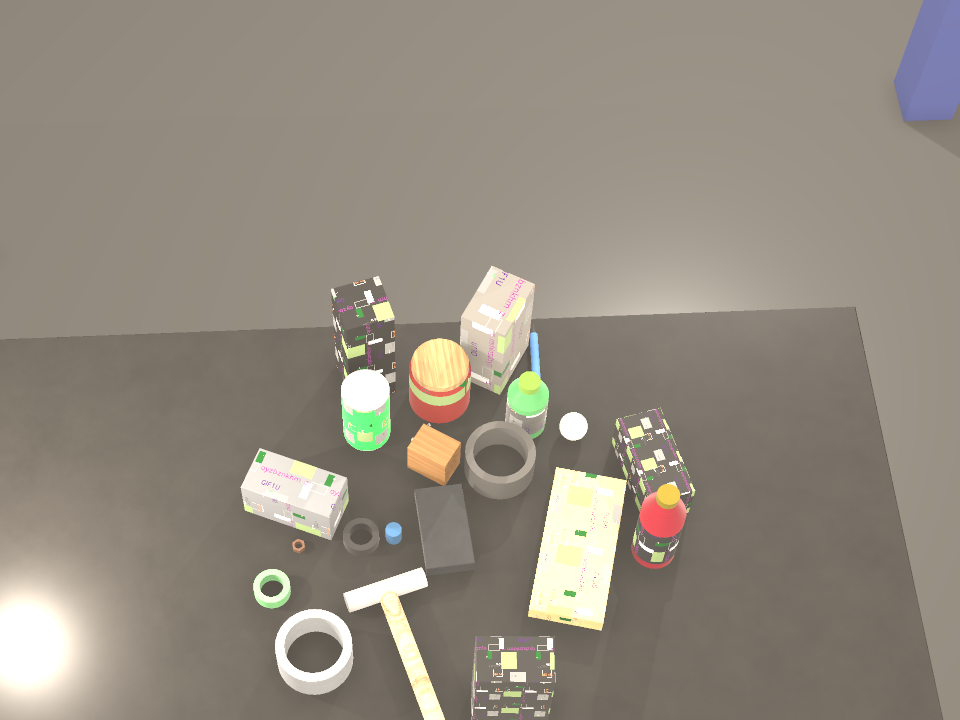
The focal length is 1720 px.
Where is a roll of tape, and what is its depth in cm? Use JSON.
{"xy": [305, 626], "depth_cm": 226.0}
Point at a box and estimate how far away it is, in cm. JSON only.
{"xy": [497, 328], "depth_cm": 234.4}
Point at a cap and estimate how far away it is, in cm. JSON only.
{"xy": [393, 533], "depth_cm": 233.2}
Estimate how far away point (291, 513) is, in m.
2.32
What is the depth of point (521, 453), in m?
2.42
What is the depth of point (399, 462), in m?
2.42
